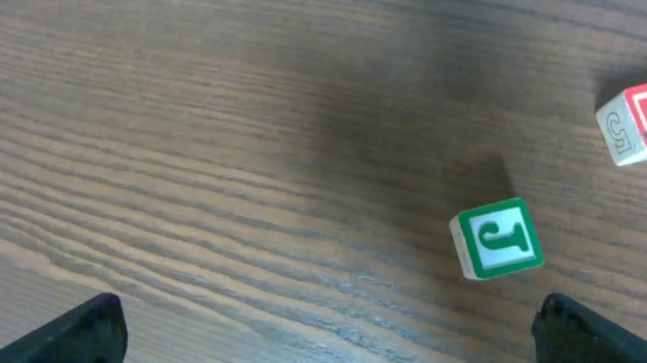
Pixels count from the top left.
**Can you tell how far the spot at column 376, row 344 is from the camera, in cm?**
It's roughly 22.5cm from the lens.

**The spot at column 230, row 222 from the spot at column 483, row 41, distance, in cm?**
Roughly 16.9cm in a straight line.

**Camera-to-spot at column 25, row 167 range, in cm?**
The depth is 26.9cm.

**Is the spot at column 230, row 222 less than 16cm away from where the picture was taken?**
no

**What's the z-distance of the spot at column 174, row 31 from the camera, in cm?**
Close to 27.2cm.

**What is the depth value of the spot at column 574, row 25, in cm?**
24.0cm.

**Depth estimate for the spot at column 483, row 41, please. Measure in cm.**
Estimated at 24.5cm.

